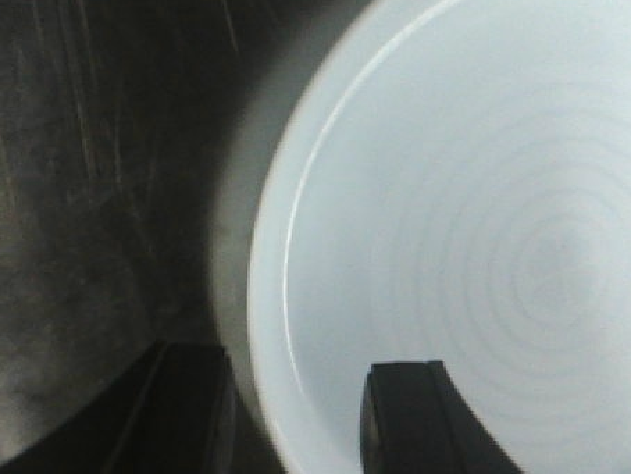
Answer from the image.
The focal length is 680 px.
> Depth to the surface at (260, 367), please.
It's about 0.176 meters away.
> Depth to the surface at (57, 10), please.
It's about 0.154 meters away.
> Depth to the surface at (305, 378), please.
It's about 0.181 meters away.
